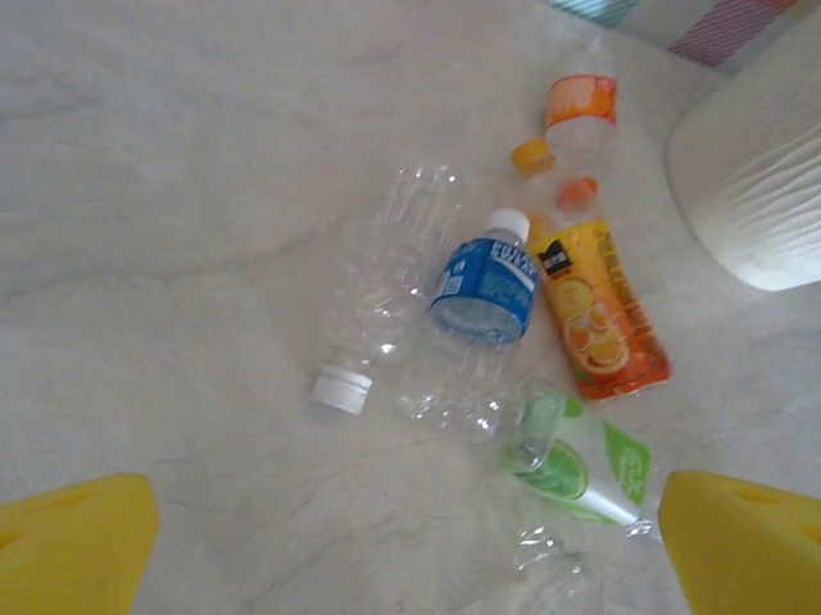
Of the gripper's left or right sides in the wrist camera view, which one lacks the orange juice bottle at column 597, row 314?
left
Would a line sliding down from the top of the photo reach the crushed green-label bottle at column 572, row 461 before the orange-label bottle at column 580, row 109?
no
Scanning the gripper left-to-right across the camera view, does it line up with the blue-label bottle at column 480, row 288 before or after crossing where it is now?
after
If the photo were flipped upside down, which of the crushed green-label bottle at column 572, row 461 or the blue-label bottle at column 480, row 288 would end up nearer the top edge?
the crushed green-label bottle
